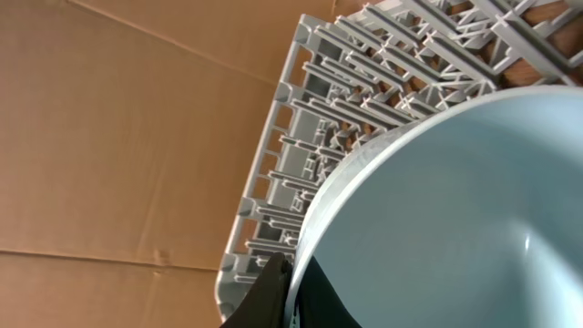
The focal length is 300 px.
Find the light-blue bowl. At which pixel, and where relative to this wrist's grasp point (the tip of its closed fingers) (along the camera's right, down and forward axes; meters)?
[446,210], offset (0.066, -0.014, 0.030)

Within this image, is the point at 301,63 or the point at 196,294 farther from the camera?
the point at 196,294

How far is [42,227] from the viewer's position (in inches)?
17.40

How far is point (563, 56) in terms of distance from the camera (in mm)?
199

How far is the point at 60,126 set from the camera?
16.92 inches

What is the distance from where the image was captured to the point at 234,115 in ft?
1.731

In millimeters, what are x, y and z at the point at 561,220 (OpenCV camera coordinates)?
(102, 22, 112)

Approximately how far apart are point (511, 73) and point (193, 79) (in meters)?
0.433

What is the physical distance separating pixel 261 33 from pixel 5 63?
1.211ft

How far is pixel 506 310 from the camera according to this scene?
124 millimetres

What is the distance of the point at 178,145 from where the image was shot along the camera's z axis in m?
0.500

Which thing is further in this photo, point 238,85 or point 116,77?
point 238,85

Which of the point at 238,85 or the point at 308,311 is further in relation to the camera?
the point at 238,85

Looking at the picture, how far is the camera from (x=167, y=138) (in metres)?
0.491

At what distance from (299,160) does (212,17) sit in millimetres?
279

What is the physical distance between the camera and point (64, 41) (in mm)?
415

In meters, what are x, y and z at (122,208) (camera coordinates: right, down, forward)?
(-0.281, 0.072, 0.482)

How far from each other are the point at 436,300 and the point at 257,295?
0.103 m
